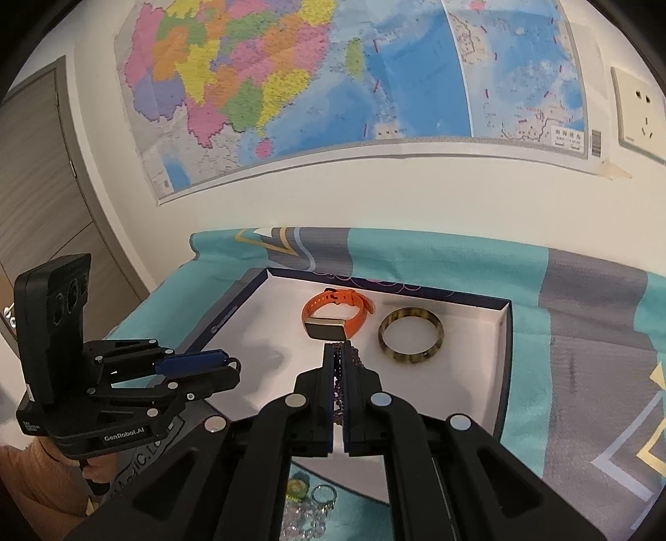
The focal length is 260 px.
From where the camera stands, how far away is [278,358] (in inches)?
9.82

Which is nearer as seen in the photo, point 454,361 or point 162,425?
point 162,425

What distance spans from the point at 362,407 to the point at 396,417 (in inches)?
0.53

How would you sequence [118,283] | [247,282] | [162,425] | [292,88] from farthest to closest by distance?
[118,283] > [247,282] > [292,88] > [162,425]

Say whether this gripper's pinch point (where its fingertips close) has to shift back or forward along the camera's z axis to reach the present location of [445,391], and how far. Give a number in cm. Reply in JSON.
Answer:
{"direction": "forward", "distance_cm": 5.1}

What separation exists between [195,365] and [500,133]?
0.341m

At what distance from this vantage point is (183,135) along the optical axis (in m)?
0.378

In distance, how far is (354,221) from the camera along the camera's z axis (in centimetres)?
33.7

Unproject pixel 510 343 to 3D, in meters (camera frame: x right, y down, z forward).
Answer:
(0.139, 0.044, 0.165)

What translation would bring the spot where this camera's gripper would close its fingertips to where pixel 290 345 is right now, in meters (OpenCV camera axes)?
(-0.048, 0.023, 0.131)

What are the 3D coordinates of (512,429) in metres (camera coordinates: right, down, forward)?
(0.134, 0.107, 0.136)

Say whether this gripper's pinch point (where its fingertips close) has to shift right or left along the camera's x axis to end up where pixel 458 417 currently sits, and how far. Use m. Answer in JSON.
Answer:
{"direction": "right", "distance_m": 0.037}

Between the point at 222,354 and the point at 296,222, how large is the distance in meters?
0.263

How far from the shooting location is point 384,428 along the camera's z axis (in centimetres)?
6.8

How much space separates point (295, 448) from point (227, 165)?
44.7cm

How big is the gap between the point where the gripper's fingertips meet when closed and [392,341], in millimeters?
118

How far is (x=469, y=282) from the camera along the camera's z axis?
10.77 inches

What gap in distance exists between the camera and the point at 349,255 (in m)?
0.346

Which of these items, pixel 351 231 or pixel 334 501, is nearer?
pixel 334 501

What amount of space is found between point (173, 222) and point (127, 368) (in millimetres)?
625

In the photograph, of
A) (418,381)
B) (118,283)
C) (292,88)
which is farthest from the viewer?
(118,283)

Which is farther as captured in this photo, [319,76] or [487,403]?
[319,76]

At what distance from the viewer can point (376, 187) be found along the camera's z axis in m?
0.291

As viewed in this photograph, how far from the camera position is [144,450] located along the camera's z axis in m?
0.178

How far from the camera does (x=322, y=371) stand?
0.316 feet

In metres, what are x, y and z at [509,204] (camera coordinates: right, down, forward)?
(0.188, -0.090, 0.218)

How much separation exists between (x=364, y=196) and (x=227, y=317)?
0.746 feet
